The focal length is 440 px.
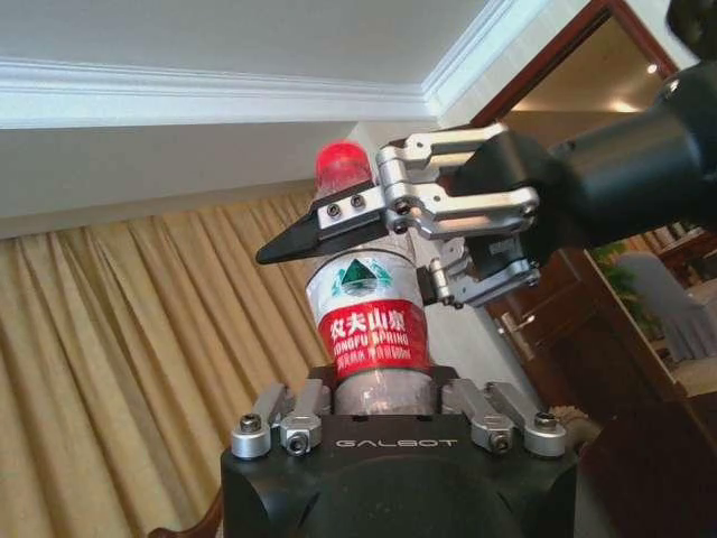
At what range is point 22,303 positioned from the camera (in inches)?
73.98

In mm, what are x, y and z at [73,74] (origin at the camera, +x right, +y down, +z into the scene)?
(-1021, -712, 1557)

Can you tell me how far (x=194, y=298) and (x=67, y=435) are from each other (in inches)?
32.60

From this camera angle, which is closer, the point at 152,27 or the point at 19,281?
the point at 152,27

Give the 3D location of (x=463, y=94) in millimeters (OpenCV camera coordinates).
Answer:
(644, -1129, 2761)

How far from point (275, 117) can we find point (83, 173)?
83.5 centimetres

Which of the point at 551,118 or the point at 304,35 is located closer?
the point at 304,35

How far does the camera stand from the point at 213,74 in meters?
1.91

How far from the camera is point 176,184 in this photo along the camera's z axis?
7.012 ft

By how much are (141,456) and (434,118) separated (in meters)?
2.47

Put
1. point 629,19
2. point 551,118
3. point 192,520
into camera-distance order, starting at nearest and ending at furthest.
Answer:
1. point 192,520
2. point 629,19
3. point 551,118

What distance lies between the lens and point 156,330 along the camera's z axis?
213.0 centimetres

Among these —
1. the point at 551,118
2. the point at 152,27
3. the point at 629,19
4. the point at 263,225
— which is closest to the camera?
the point at 152,27

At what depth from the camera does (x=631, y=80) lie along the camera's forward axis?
218.0 centimetres

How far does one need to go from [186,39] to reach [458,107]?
1.71 meters

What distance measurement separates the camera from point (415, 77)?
2.77 metres

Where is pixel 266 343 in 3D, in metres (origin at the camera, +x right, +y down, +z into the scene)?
(-0.519, 0.379, 2.430)

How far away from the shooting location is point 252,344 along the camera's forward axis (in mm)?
2376

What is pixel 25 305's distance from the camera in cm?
188.1

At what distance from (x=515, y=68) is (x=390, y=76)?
0.72 meters

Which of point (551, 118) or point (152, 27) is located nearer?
point (152, 27)

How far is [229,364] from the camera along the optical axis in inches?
89.06

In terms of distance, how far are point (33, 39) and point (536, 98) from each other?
234.2 centimetres
